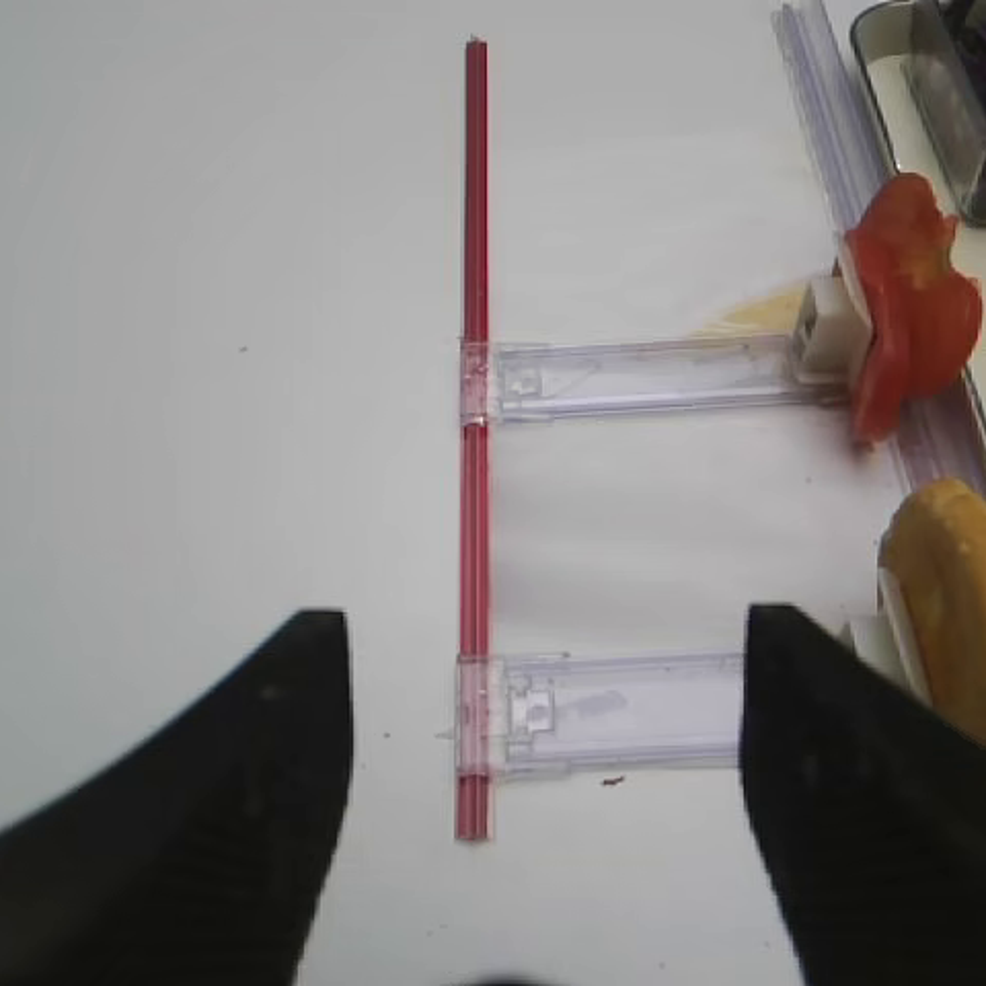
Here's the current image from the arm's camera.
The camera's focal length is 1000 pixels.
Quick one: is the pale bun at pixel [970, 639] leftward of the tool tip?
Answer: No.
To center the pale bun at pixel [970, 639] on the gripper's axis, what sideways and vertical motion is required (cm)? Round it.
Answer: Right: 11 centimetres, down: 7 centimetres.
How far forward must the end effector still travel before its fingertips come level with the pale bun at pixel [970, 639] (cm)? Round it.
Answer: Approximately 11 centimetres.
